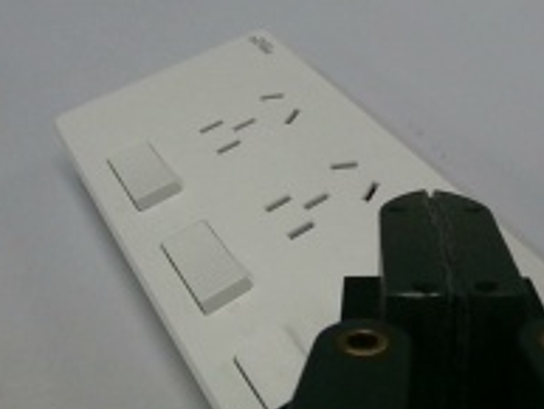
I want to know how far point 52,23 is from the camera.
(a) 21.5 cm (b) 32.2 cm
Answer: b
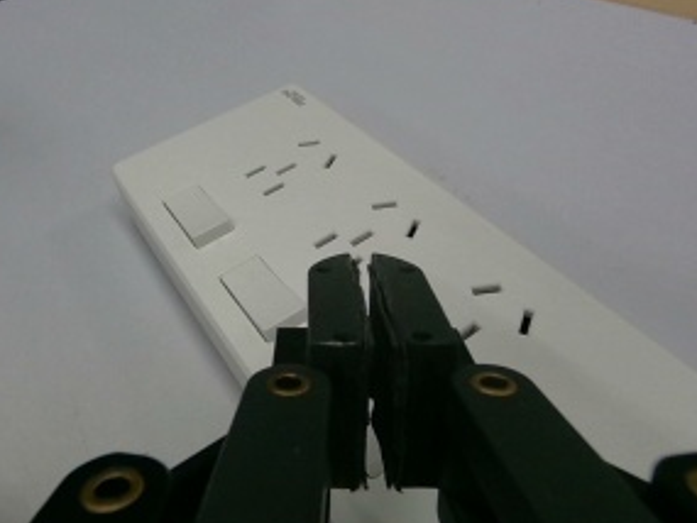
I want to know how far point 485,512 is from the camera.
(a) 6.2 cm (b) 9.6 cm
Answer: a
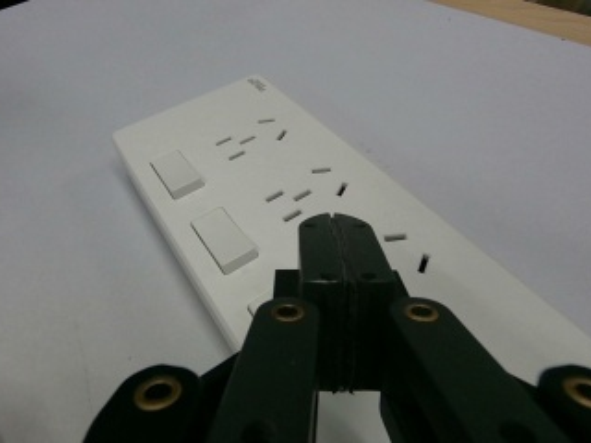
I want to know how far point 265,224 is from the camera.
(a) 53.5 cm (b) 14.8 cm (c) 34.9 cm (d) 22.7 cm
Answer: b
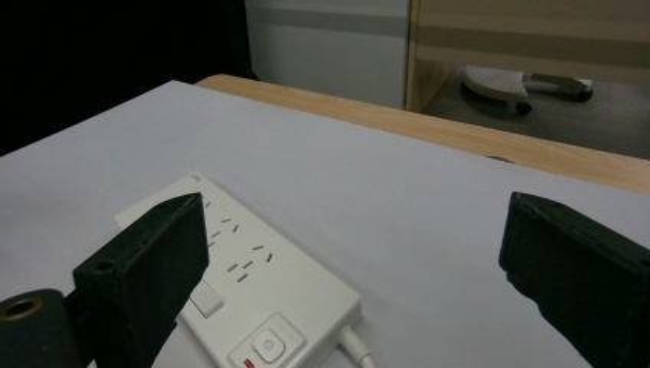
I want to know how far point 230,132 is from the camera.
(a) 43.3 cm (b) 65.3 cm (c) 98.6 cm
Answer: a
